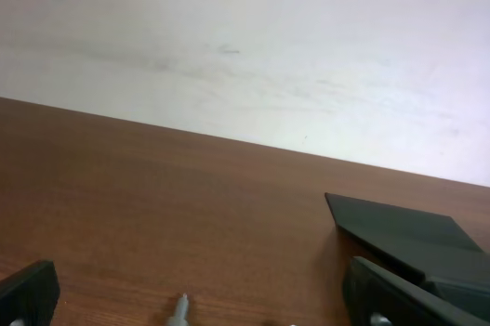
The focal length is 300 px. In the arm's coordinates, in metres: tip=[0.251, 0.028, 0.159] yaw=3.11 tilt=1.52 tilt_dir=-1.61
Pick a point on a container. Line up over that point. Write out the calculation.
Container: pixel (407, 236)
Going straight down, the gripper lands: below the image
Gap right in the image ≈ 0.320 m
Gap up in the image ≈ 0.257 m
Image right, in the arm's axes = (cos(yaw), sin(yaw)) = (cos(3.11), sin(3.11)) = (-1.000, 0.032)
Image up, in the arm's axes = (-sin(yaw), cos(yaw)) = (-0.032, -1.000)
Move = gap right × image right + gap up × image up = 0.320 × (-1.000, 0.032) + 0.257 × (-0.032, -1.000) = (-0.328, -0.247) m
Target = tip + move = (0.251, 0.028) + (-0.328, -0.247) = (-0.077, -0.219) m
Length of the move = √((-0.328)² + (-0.247)²) = 0.411 m
Lined up to begin with (within 0.02 m)? 0.411 ≥ 0.02, so no
